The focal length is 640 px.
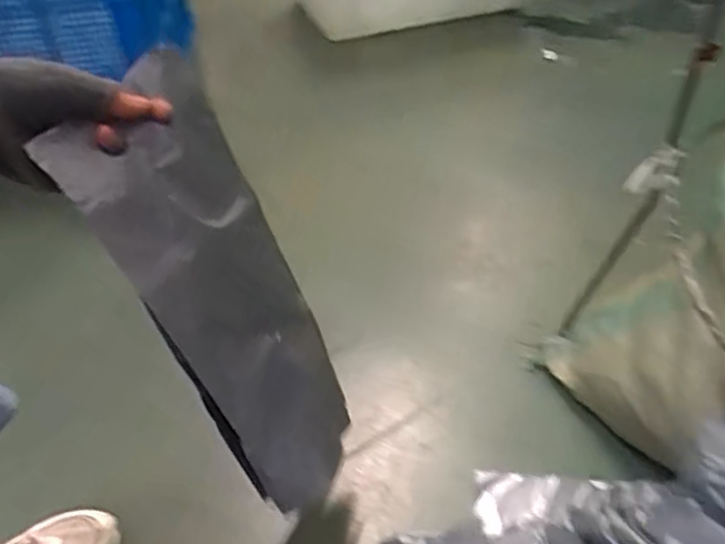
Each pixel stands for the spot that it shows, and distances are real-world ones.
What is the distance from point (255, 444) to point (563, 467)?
1.380ft

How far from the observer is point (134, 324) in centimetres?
68.3

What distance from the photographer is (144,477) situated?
726 millimetres

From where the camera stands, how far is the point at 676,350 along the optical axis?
0.69 m

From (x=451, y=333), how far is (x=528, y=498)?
36.3cm

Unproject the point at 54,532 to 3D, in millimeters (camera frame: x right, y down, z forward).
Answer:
(-334, 283, 695)

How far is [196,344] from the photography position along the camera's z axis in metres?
0.50

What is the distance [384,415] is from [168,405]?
29.7 cm

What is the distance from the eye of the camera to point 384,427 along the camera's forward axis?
85.5 cm

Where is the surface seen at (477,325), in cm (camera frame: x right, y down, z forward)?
(19.2, 8.9, 107.5)

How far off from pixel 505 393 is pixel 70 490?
1.852 ft

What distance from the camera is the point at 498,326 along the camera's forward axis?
104.8 centimetres

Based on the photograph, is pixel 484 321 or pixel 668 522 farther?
pixel 484 321

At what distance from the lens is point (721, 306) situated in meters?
0.64

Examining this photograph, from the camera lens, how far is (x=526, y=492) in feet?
2.53

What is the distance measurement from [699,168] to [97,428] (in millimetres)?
731

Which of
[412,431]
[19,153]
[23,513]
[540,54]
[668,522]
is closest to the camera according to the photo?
[19,153]

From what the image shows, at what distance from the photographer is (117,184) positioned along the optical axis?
1.432 ft

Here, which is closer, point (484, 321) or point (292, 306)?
point (292, 306)

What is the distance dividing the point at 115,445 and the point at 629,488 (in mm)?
596

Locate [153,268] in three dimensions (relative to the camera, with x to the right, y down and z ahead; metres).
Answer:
(-0.151, -0.003, 0.462)

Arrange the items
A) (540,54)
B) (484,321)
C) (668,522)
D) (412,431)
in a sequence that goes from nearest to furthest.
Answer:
1. (668,522)
2. (412,431)
3. (484,321)
4. (540,54)
